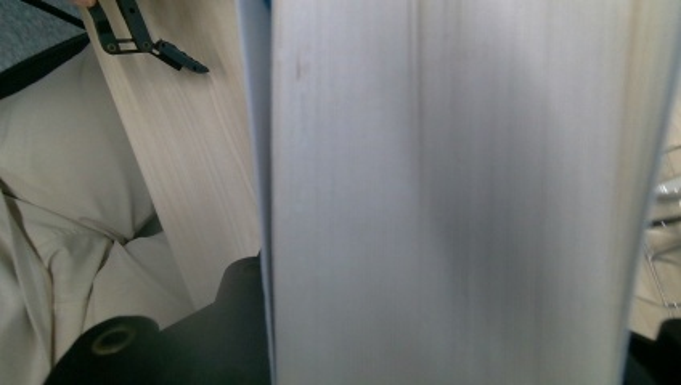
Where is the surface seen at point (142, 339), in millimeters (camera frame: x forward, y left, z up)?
(61, 35, -26)

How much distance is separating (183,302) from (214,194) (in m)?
0.144

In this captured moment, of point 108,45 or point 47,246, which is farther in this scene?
point 47,246

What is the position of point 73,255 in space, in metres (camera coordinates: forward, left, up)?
(0.367, 0.283, -0.068)

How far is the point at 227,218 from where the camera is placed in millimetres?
299

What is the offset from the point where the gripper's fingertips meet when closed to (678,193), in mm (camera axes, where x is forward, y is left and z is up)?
(170, -267, 5)

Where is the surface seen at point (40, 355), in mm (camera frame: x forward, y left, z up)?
(336, 289, -159)

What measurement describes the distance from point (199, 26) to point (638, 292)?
1.425ft

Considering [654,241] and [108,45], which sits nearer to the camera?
[108,45]

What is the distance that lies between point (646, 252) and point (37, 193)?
0.582m

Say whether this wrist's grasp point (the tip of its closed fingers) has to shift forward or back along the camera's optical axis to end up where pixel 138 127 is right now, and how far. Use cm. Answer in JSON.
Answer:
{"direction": "forward", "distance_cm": 19.2}

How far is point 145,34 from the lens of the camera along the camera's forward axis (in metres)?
0.251

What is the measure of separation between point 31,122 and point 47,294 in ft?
0.605

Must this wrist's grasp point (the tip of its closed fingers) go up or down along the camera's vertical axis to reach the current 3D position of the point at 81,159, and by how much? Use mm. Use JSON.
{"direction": "up", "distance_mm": 42}

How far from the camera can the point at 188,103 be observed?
0.303m

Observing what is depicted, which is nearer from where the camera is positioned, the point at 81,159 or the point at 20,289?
the point at 20,289

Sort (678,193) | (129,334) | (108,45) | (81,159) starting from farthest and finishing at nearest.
(81,159) → (678,193) → (108,45) → (129,334)

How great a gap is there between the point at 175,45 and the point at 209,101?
59mm

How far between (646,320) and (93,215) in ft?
1.815

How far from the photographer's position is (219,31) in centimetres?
30.4

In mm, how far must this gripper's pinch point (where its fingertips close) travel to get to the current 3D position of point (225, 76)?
244

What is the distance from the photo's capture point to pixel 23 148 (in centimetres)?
36.6

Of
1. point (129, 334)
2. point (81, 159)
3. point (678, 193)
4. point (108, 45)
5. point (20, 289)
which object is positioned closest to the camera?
point (129, 334)

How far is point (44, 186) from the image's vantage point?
0.371 m

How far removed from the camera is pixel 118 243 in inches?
16.38

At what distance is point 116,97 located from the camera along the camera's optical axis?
305 millimetres

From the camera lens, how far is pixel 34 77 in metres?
0.451
